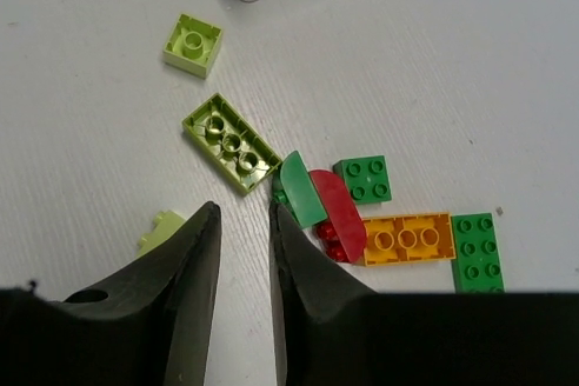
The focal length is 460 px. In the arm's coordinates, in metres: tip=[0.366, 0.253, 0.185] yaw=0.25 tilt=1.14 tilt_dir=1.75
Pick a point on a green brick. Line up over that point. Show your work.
Green brick: at (477, 267)
Spot straight below the gripper: (216, 246)
Error right in the picture ≈ 0.179 m
Error up in the picture ≈ -0.014 m
Picture right, in the arm's axes = (cos(yaw), sin(yaw)) = (cos(0.25), sin(0.25)) = (0.969, 0.247)
Picture up, in the arm's axes = (-sin(yaw), cos(yaw)) = (-0.247, 0.969)
Move = error right * picture right + error up * picture up = 0.179 * (0.969, 0.247) + (-0.014) * (-0.247, 0.969) = (0.177, 0.031) m
New position = tip + move = (0.366, 0.253) + (0.177, 0.031) = (0.543, 0.284) m
Length of the move = sqrt(0.177^2 + 0.031^2) = 0.180 m
Already lined up (within 0.02 m)? 0.180 >= 0.02, so no
